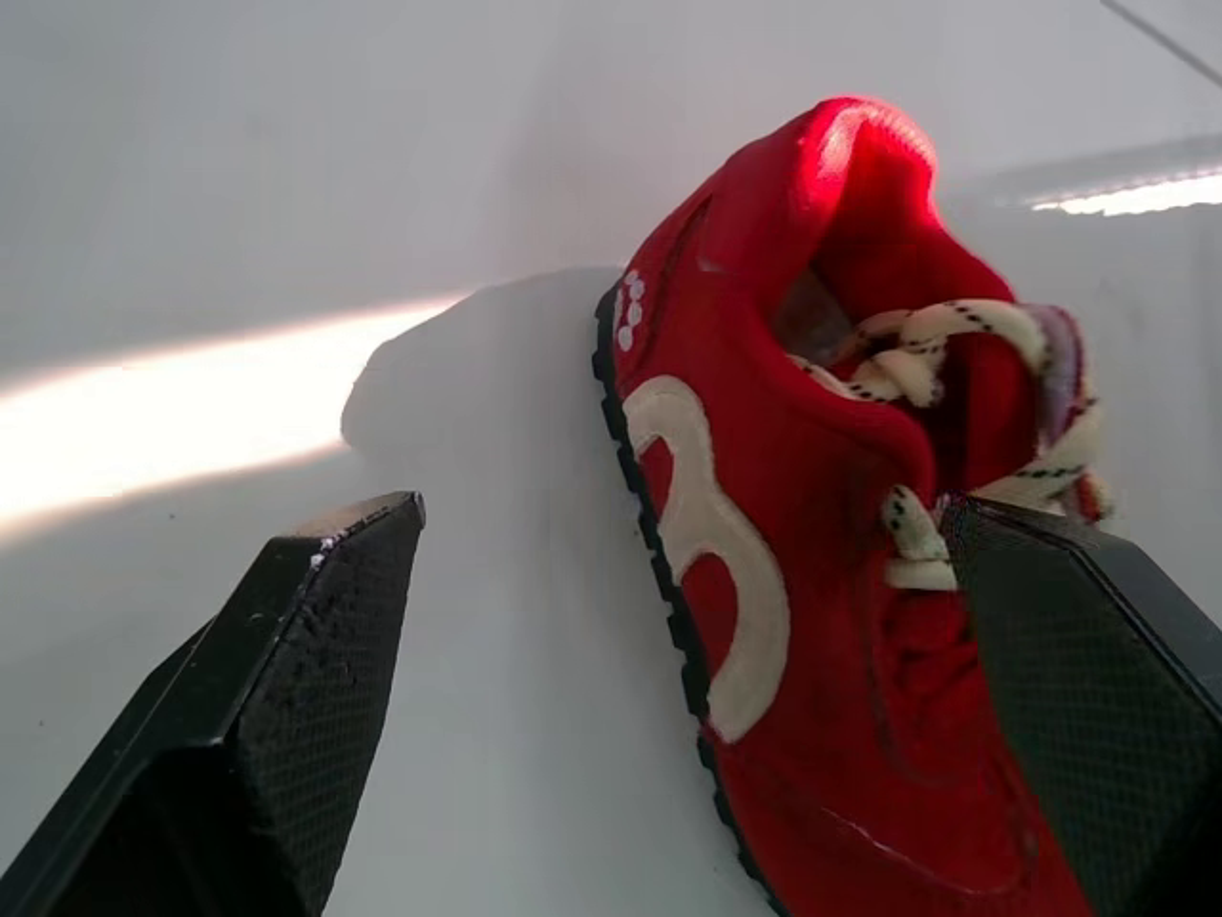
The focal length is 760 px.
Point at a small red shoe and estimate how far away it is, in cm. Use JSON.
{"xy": [791, 625], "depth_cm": 11.4}
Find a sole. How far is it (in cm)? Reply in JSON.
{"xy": [680, 621], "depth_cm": 13.8}
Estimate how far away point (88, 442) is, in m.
0.122
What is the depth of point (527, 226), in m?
0.159
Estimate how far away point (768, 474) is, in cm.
11.2
